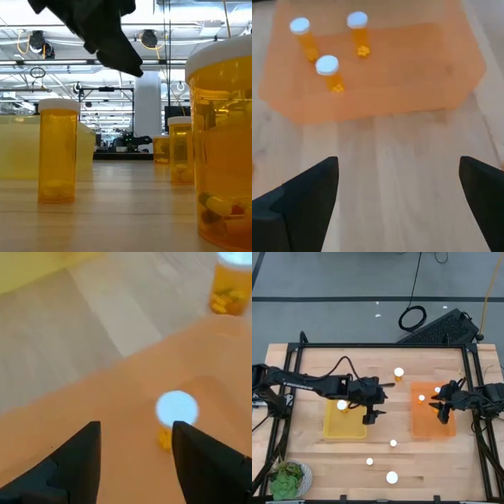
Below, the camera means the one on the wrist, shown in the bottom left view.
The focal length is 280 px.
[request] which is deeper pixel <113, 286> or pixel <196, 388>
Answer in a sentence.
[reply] Of pixel <113, 286> and pixel <196, 388>, the one farther from the camera is pixel <113, 286>.
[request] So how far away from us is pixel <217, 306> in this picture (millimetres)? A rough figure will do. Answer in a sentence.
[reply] Pixel <217, 306> appears at a camera distance of 290 mm.
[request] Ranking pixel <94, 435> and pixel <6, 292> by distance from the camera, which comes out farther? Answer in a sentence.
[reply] Between pixel <94, 435> and pixel <6, 292>, the greater distance from the camera belongs to pixel <6, 292>.
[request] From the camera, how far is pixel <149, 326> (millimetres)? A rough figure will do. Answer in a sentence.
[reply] Pixel <149, 326> appears at a camera distance of 293 mm.
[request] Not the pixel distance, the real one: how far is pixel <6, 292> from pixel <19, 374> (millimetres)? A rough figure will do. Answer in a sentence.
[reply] Measured point to point, pixel <6, 292> and pixel <19, 374> are 125 mm apart.
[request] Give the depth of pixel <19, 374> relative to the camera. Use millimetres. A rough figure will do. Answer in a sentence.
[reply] The range from the camera to pixel <19, 374> is 277 mm.
